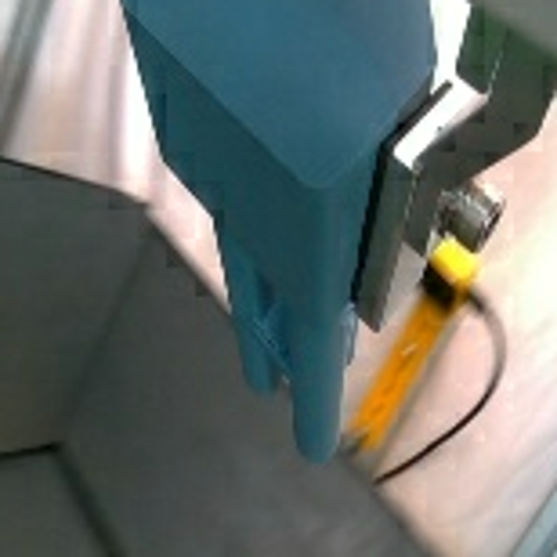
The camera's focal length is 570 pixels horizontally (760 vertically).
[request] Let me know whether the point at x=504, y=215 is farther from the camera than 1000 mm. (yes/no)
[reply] no
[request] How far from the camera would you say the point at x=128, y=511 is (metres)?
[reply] 0.512
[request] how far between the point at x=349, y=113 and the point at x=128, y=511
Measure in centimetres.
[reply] 46.5
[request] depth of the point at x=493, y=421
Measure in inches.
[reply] 22.3
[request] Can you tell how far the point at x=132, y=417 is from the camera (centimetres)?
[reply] 55.6
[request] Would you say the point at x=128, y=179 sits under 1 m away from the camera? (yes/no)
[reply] yes
